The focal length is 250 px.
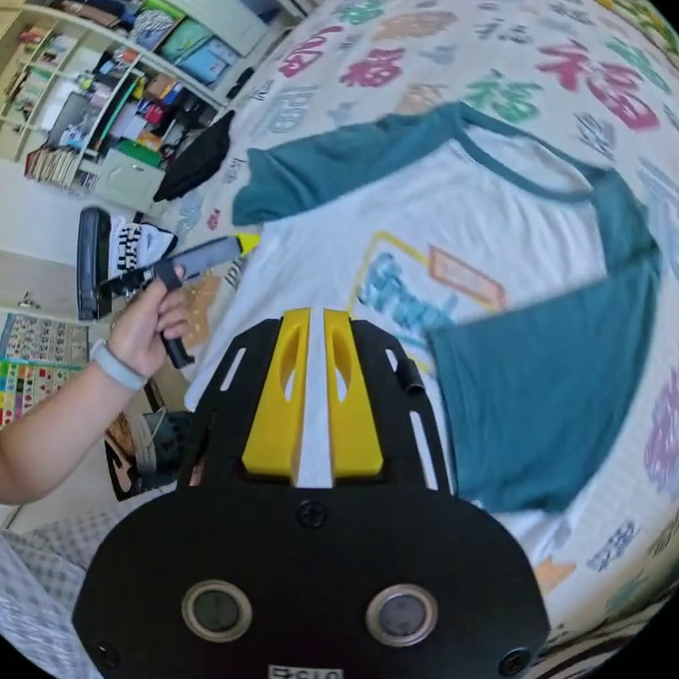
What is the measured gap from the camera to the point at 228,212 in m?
0.40

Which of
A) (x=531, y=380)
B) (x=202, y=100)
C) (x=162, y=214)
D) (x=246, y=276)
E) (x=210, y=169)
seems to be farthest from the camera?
(x=202, y=100)

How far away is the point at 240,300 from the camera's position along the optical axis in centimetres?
36.8

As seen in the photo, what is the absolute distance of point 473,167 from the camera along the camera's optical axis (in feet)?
0.69

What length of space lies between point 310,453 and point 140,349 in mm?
227

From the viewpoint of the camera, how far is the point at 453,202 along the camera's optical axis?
0.733 ft

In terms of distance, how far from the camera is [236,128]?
426 millimetres

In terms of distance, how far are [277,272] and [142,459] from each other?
1.00m

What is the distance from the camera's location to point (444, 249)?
0.749 feet

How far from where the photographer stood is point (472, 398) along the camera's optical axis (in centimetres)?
21.1

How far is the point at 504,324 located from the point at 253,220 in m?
0.35

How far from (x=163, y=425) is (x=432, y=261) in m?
1.20

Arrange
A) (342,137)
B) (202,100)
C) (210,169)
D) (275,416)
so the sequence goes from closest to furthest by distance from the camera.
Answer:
(275,416), (342,137), (210,169), (202,100)

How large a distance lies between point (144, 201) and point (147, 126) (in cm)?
64.5

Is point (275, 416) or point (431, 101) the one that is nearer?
point (275, 416)

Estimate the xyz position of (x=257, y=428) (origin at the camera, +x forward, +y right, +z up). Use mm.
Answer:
(68, -23, -26)

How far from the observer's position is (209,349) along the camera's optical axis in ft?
1.31

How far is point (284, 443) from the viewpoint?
0.216ft

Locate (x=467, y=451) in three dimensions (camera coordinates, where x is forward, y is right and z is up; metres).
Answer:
(0.209, 0.118, -0.103)

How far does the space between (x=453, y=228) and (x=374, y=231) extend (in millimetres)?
86

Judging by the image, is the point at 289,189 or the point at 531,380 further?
the point at 289,189

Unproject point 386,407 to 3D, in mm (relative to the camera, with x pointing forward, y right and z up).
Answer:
(76, 14, -21)

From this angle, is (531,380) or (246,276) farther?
(246,276)
